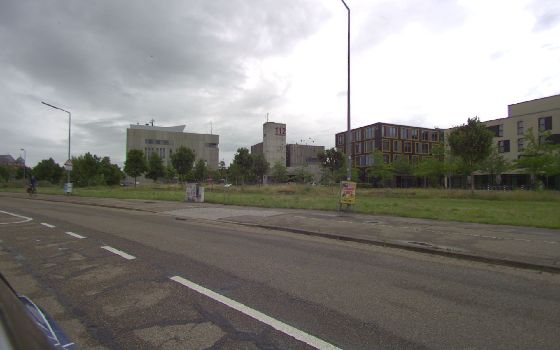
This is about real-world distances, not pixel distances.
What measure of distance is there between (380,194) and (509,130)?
4623 cm

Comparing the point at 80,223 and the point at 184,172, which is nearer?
the point at 80,223

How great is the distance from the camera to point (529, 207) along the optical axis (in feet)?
46.3

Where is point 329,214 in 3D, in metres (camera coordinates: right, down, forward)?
(2.14, 1.56, 11.55)

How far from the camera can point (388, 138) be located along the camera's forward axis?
238 ft

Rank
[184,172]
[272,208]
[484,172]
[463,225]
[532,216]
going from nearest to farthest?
[463,225] < [532,216] < [272,208] < [184,172] < [484,172]

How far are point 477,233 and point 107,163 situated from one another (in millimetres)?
73830

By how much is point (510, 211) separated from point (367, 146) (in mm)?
64369

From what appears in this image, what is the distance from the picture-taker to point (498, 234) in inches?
266

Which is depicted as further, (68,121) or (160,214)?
(68,121)

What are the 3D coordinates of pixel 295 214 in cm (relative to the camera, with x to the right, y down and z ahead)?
(79, 156, 1149)

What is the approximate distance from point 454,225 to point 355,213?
403 cm

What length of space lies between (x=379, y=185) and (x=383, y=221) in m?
34.7

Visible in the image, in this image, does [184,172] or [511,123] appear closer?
[184,172]

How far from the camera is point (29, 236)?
8.25m

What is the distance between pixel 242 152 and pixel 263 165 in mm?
16287

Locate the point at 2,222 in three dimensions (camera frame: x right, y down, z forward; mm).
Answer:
(-10510, 1822, 11190)

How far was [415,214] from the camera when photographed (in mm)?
10229

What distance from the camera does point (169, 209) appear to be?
14.6m

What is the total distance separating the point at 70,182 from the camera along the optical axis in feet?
243

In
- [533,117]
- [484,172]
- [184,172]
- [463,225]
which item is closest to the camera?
[463,225]

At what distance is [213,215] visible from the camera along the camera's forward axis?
1260 cm

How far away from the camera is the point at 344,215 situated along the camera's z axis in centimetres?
1097
